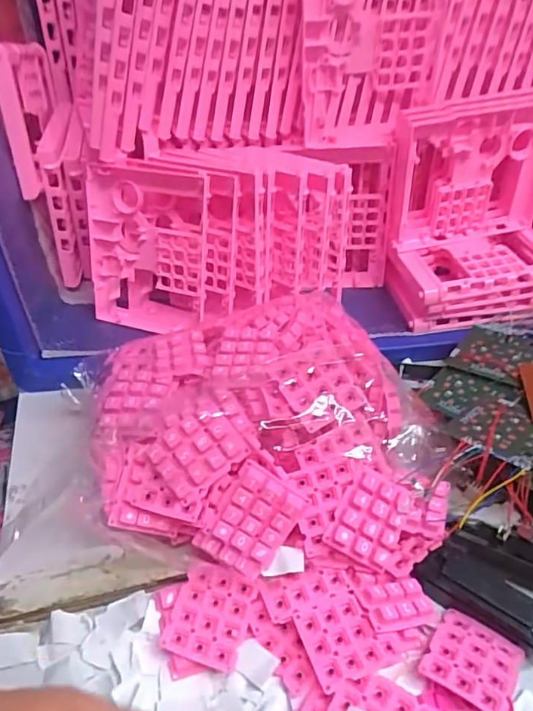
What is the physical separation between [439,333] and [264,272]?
19.8 centimetres

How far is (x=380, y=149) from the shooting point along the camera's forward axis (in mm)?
534

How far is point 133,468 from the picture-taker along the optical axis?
363 mm

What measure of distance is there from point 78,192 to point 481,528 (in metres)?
0.499

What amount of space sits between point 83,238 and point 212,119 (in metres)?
0.200

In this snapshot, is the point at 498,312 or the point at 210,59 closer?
the point at 210,59

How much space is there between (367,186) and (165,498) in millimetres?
414

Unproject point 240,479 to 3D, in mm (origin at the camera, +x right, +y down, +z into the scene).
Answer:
(-17, 81, 335)

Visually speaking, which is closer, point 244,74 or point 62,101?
point 244,74

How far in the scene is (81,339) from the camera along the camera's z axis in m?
0.552

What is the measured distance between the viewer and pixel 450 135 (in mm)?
512

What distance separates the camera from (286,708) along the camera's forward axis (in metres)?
0.312

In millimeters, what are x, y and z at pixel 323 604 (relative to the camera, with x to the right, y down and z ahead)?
(38, 167, 341)

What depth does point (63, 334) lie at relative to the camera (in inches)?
22.00

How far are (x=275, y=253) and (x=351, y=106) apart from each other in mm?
170

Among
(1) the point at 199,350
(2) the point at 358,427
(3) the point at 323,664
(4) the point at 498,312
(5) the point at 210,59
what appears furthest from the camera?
(4) the point at 498,312

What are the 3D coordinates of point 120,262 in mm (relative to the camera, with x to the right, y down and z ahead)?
(-154, -98, 547)

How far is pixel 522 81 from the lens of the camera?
0.542m

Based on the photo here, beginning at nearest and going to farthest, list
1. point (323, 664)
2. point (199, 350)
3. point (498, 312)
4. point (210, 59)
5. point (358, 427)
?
1. point (323, 664)
2. point (358, 427)
3. point (199, 350)
4. point (210, 59)
5. point (498, 312)

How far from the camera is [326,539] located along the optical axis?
34.7cm

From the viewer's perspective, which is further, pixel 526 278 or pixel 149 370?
pixel 526 278

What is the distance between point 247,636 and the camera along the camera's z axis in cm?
33.5

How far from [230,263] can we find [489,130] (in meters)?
0.285
